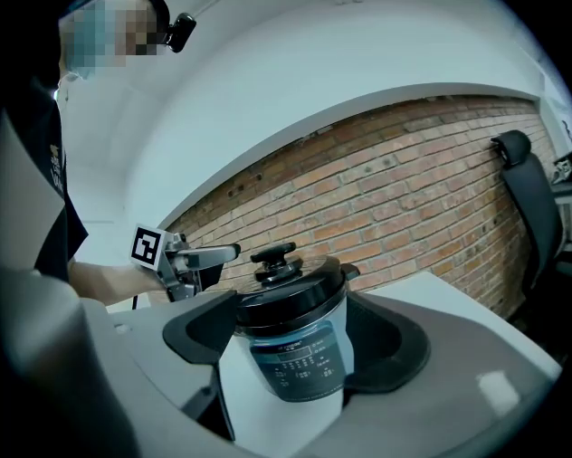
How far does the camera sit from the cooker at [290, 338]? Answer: 0.142 m or so.
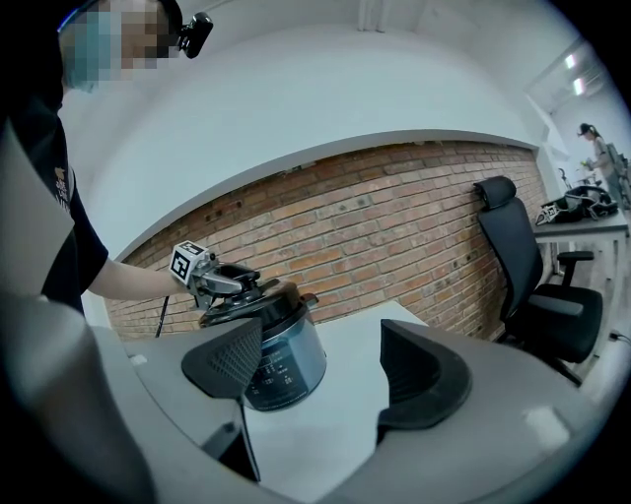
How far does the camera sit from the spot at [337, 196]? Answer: 0.623 m or so.
